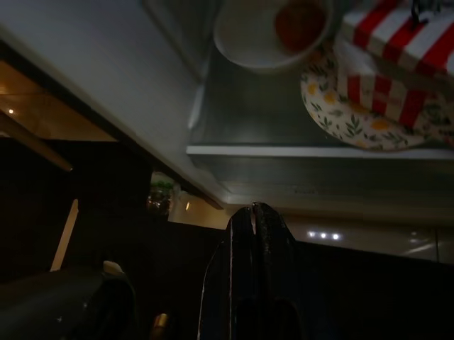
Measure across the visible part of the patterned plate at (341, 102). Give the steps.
Real size ≈ 14.5 cm
Edges: (305, 67), (390, 150)
Apparent size = sqrt((390 - 305)^2 + (150 - 67)^2) = 119 px
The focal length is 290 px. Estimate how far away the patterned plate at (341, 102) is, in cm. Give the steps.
Depth = focal length * real size / apparent size = 290 * 14.5 / 119 = 35.3 cm
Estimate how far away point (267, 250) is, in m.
0.078
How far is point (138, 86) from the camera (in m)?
0.327
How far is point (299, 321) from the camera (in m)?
0.061
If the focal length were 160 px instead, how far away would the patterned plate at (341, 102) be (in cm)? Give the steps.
Depth = focal length * real size / apparent size = 160 * 14.5 / 119 = 19.5 cm
